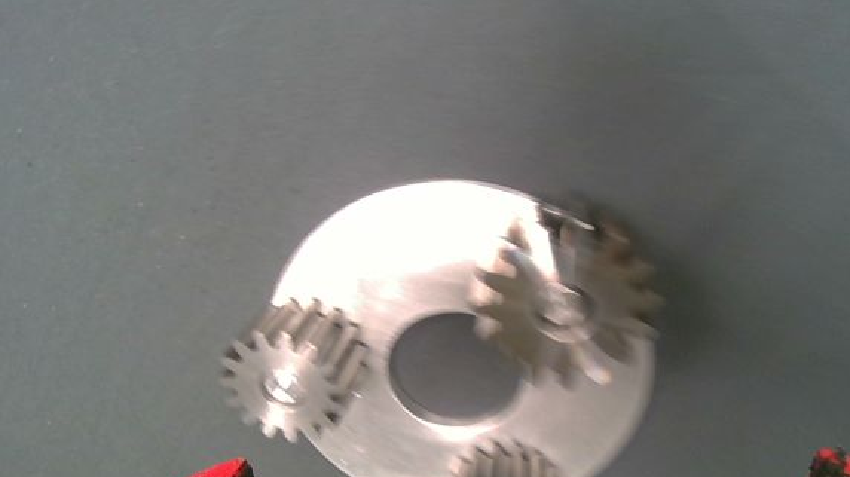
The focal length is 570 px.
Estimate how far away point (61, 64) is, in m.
0.173
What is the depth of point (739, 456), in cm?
22.1
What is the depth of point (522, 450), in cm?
21.7
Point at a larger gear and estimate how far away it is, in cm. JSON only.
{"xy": [569, 305], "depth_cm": 15.7}
